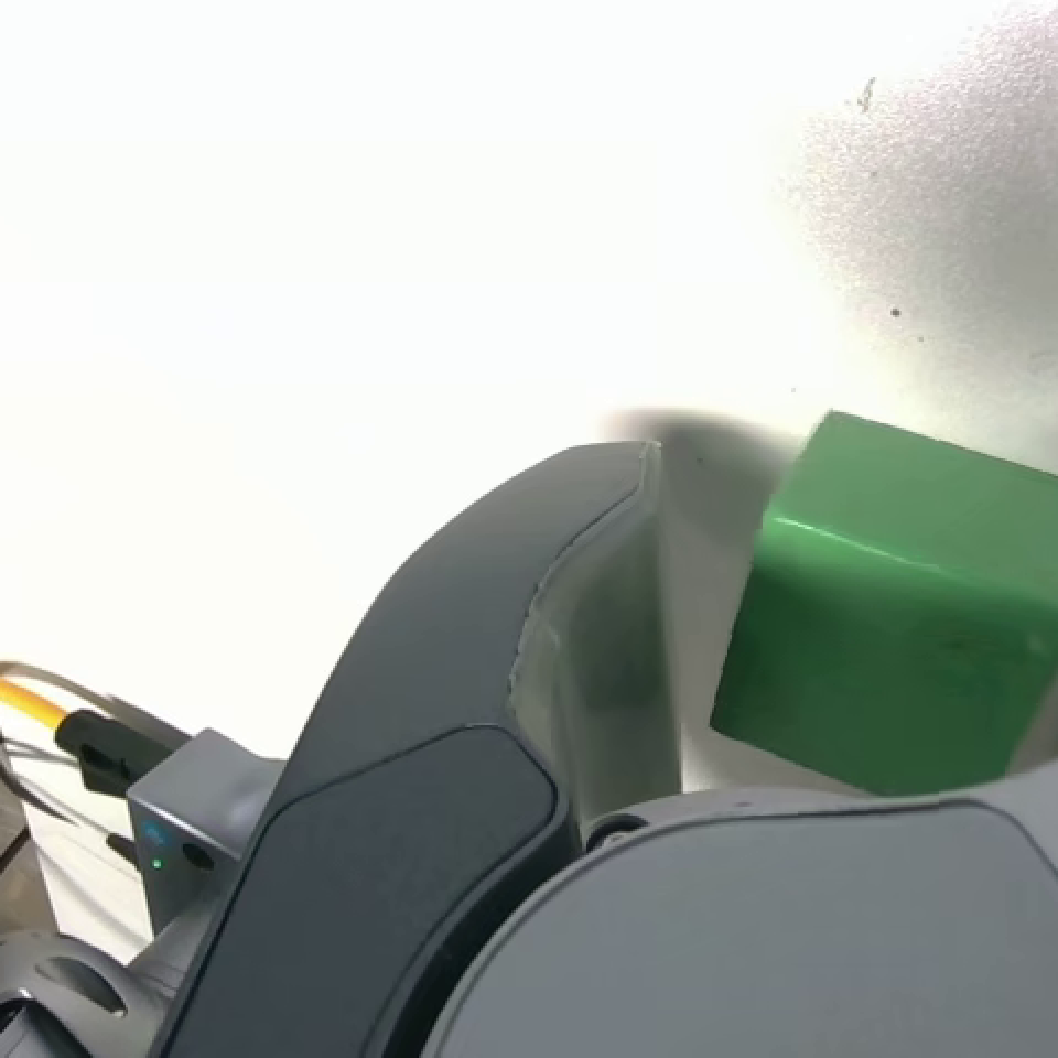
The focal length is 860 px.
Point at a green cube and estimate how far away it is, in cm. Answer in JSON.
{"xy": [900, 605], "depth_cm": 10.9}
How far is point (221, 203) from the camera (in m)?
0.174
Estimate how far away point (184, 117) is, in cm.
16.8
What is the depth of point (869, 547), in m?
0.108
